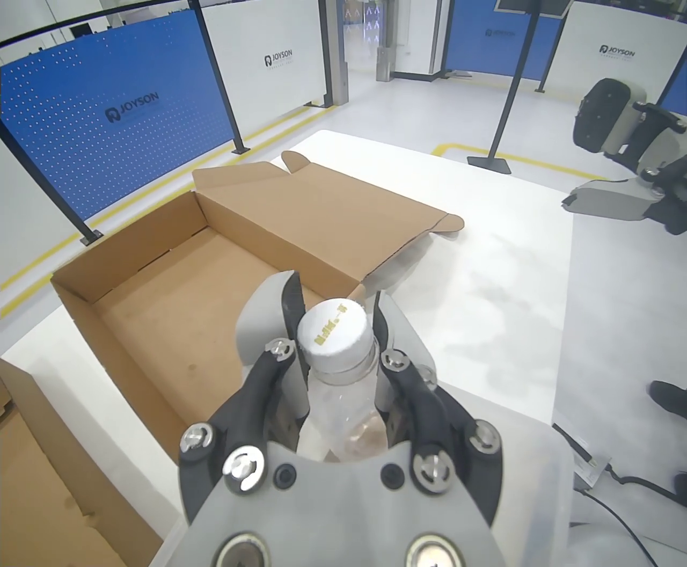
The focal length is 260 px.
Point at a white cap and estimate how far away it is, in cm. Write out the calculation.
Pixel: (335, 333)
Opposite edges: (321, 303), (350, 368)
Apparent span = sqrt((350 - 321)**2 + (368 - 303)**2) = 71 px
Actual span ~ 3.3 cm
Depth = focal length * actual span / apparent span = 260 * 3.3 / 71 = 12.1 cm
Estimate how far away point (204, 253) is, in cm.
39.5
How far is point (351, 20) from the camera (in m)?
3.19
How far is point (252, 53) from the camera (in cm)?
211.2
